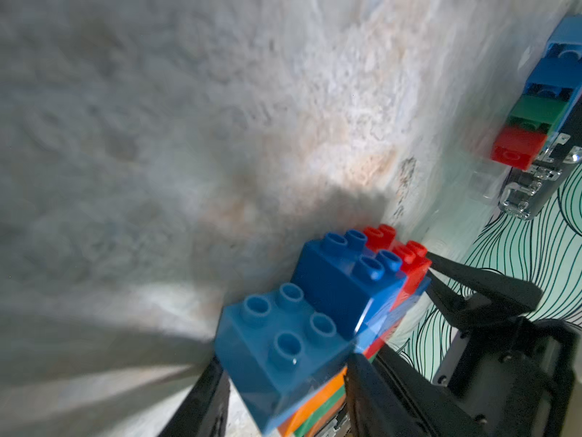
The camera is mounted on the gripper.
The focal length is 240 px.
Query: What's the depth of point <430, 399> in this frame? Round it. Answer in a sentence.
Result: Point <430, 399> sits about 0.13 meters away.
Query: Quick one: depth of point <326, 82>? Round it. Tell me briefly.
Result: Estimated at 0.07 meters.
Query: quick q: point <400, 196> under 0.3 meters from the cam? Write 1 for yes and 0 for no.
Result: 1
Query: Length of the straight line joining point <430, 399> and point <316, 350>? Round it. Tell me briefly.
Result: About 0.10 meters apart.
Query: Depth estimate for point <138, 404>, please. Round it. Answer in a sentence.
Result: The depth is 0.08 meters.
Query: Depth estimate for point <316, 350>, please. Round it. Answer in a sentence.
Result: Point <316, 350> sits about 0.08 meters away.
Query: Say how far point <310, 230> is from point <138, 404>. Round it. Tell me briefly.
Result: Around 0.08 meters.
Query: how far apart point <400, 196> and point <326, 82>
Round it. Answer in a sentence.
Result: I'd say 0.09 meters.
